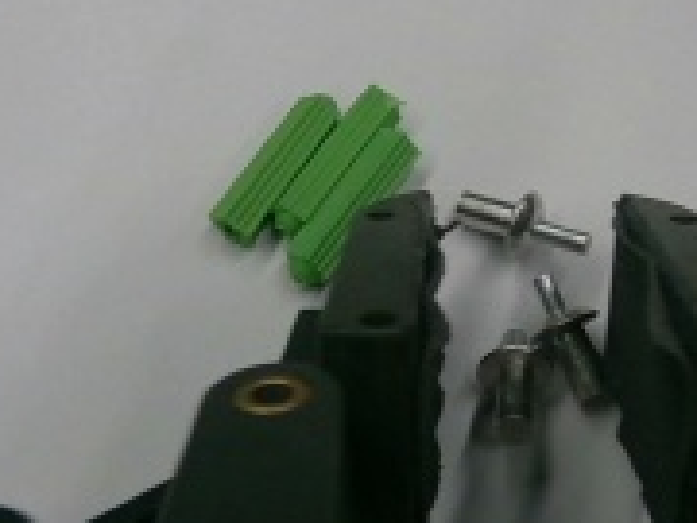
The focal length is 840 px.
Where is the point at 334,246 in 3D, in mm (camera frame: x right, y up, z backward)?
(-1, 2, -114)

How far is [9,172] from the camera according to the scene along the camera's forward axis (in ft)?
0.424

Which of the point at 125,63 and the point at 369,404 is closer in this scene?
the point at 369,404

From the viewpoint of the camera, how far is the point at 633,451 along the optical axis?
8.8cm

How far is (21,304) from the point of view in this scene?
0.118m

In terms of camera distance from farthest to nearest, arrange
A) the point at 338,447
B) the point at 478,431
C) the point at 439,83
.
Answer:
the point at 439,83 → the point at 478,431 → the point at 338,447

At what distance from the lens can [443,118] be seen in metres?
0.127

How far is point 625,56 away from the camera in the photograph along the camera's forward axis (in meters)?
0.131

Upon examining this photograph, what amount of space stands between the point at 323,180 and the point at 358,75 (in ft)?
0.077

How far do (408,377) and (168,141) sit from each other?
7.1 centimetres

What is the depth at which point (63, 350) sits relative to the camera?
114 mm

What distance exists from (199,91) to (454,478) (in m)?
0.071

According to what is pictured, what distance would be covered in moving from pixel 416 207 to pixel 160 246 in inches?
1.62

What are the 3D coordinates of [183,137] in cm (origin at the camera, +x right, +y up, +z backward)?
(-2.4, 1.8, -13.0)

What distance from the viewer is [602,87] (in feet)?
0.420

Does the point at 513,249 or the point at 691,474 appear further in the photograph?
the point at 513,249

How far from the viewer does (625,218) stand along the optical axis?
0.092m

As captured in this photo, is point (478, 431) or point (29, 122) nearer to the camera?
point (478, 431)

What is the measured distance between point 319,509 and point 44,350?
69mm

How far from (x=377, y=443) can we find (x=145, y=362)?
0.048 meters

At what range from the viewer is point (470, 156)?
0.124 m

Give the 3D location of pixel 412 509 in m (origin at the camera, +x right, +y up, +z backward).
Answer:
(0.006, -0.023, -0.076)

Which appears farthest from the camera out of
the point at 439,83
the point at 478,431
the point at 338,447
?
the point at 439,83
